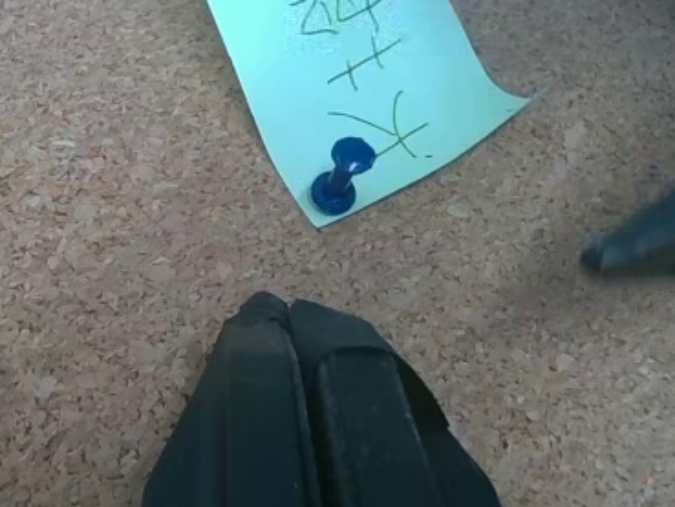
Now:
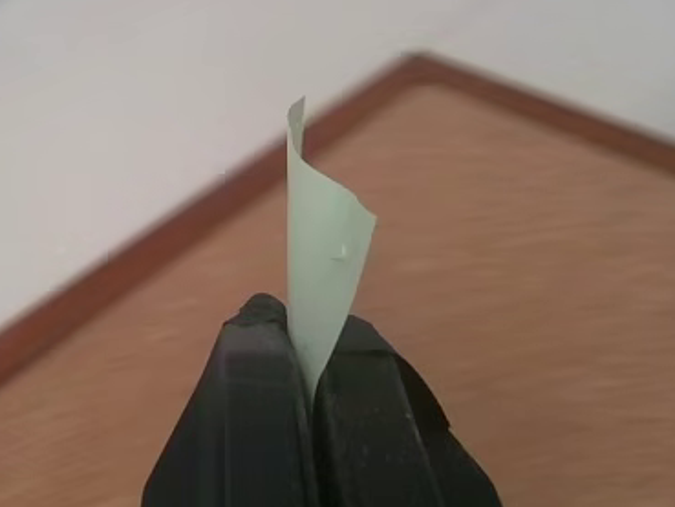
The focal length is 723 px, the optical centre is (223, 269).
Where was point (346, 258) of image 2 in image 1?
moved
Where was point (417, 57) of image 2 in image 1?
out of view
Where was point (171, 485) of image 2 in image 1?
on the gripper
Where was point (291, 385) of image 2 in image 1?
on the gripper
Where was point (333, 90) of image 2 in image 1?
out of view
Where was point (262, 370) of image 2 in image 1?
on the gripper
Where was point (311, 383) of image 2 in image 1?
on the gripper
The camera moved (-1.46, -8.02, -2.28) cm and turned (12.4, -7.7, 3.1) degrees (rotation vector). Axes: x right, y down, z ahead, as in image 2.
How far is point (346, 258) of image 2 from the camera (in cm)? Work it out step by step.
Match in image 1: it moved, so can't triangulate
Depth by eye ≈ 8.0 cm
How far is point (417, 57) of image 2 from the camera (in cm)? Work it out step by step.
Match in image 1: out of view, so can't triangulate
Depth by eye ≈ 33.6 cm
